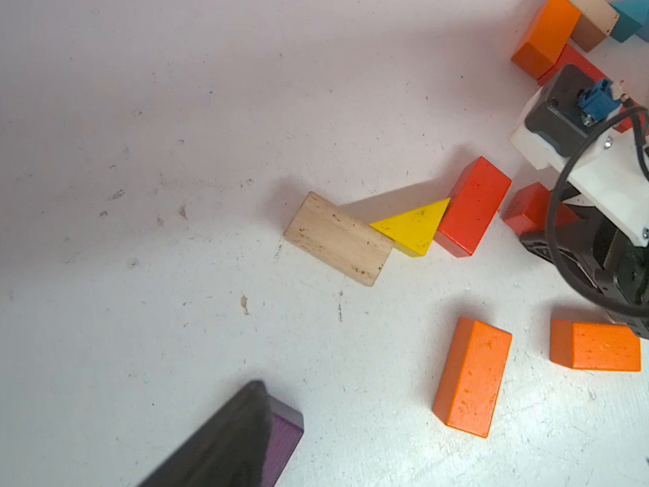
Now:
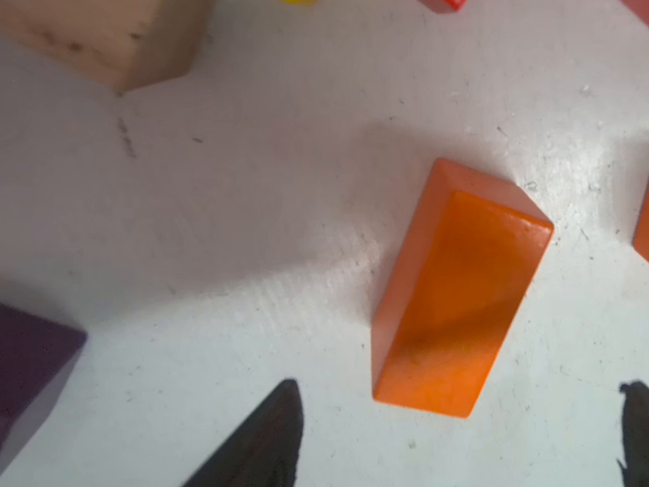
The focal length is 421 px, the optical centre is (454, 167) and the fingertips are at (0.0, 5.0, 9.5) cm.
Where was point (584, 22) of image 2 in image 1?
[512, 258]
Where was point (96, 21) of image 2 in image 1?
[370, 264]
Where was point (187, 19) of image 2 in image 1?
[383, 263]
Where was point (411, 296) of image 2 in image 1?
[458, 373]
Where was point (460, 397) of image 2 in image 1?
[483, 425]
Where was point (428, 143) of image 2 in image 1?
[455, 310]
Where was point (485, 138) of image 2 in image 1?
[478, 307]
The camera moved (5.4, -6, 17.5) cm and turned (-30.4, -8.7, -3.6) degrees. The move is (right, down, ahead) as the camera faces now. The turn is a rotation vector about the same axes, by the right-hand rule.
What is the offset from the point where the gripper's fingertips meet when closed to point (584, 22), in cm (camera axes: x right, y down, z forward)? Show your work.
Match in image 1: (512, 258)
Lens distortion: small, but non-square pixels can throw off triangulation
Depth ≈ 12.2 cm
Right of the camera ≈ 3.8 cm
Down from the camera ≈ -3.9 cm
Offset = (right, down, depth) − fingertips = (3.8, -3.9, 12.2) − (0.0, 5.0, 9.5) = (3.8, -8.9, 2.7) cm
Between the fingers? no
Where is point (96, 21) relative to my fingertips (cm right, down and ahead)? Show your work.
Match in image 1: (370, 264)
Lens distortion: small
With the camera's turn undone = (370, 264) rotated by (30.4, 8.7, 3.6) degrees = (437, 31)
Parallax in x = 437 − 96 = 341 px
Pixels from centre = 437 − 454 = -17 px
Depth = (focal length × move right − pixels from centre × move ahead) ÷ parallax = (421 × 5.4 − (-17) × 17.5) ÷ 341 = (2273.4 − (-297.5)) ÷ 341 = 2570.9 ÷ 341 = 7.5 cm
Right of the camera ≈ -6.5 cm
Down from the camera ≈ -2.4 cm
Offset = (right, down, depth) − fingertips = (-6.5, -2.4, 7.5) − (0.0, 5.0, 9.5) = (-6.5, -7.4, -2.0) cm
Between the fingers? no
